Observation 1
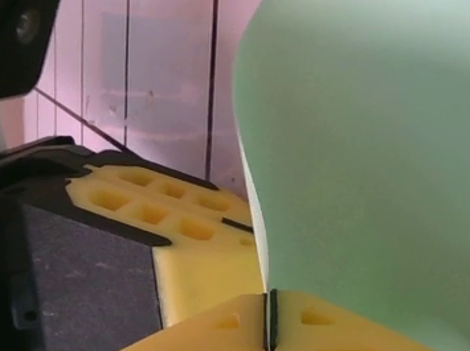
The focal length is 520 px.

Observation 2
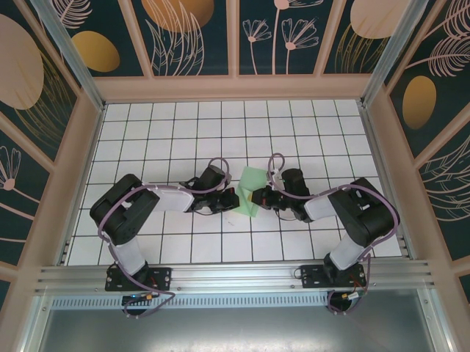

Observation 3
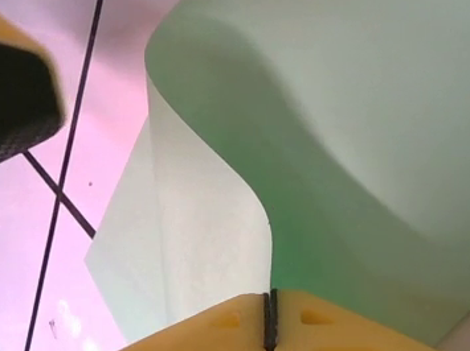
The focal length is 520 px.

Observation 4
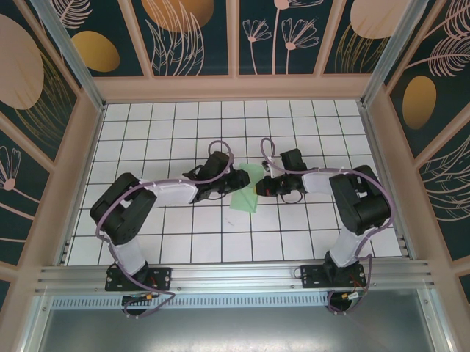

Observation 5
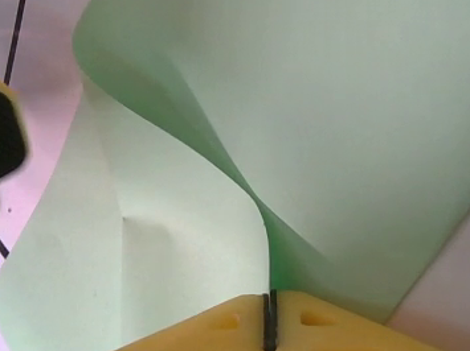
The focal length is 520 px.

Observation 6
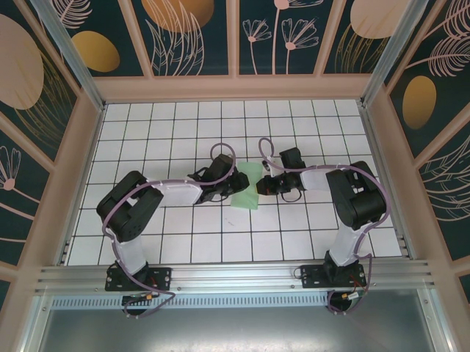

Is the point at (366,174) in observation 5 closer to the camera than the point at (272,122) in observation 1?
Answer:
Yes.
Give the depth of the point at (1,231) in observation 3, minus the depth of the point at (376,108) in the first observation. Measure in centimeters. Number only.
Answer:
13.4
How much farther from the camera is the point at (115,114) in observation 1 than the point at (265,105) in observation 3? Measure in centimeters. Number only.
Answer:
17.1
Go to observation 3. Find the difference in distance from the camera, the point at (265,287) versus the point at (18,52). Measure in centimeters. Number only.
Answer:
2.6
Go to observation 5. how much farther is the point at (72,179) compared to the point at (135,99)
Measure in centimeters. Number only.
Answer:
2.2
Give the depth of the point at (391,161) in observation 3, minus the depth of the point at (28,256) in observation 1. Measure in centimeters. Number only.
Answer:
-3.3
